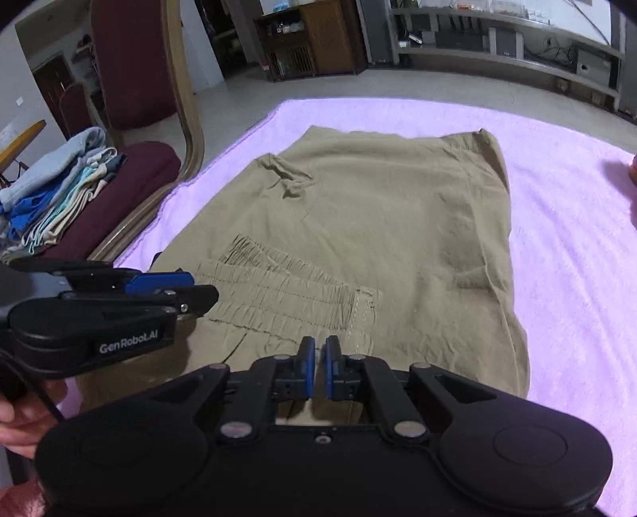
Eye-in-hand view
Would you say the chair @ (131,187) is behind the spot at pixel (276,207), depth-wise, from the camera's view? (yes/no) Yes.
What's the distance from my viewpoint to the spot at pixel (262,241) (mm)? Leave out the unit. 246
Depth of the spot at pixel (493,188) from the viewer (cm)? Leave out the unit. 23.2
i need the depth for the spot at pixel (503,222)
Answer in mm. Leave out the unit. 208
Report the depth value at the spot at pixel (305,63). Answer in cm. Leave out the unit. 182.8
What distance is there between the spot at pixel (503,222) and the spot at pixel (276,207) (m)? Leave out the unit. 0.204
